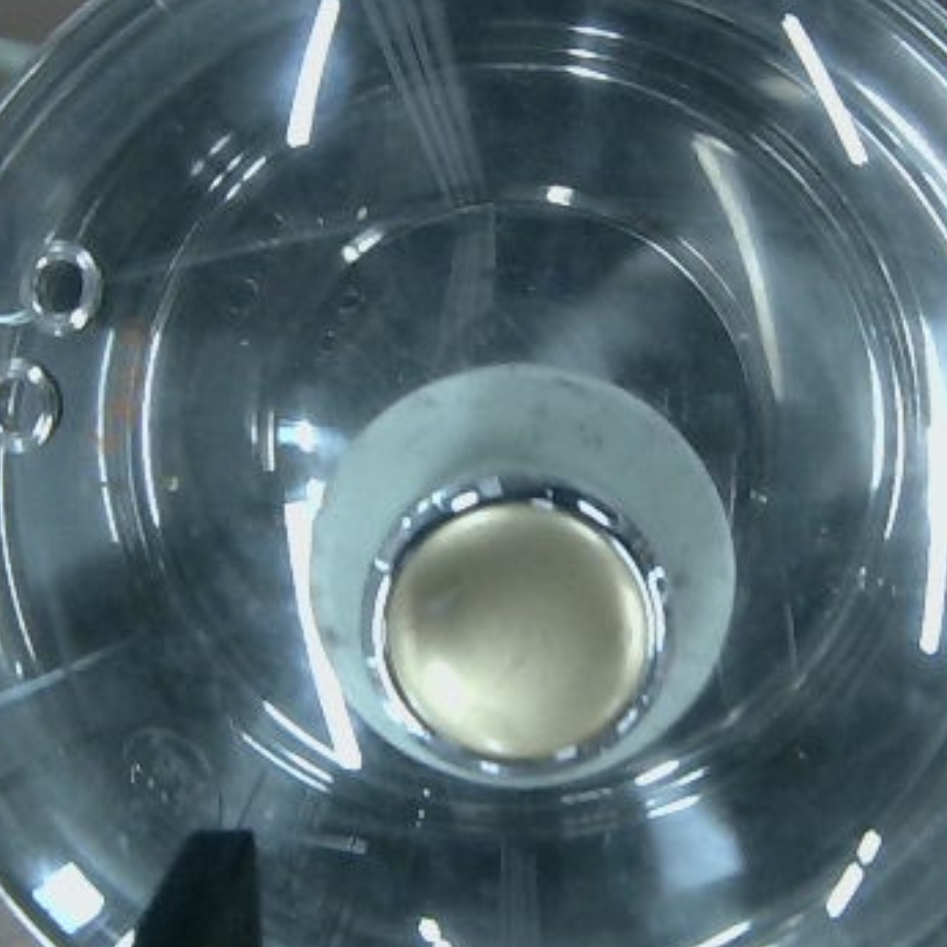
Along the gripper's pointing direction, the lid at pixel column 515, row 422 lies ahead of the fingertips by 4 cm.
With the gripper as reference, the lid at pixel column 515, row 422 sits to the left.
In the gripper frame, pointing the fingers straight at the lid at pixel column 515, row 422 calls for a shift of 2 cm left and 5 cm up.
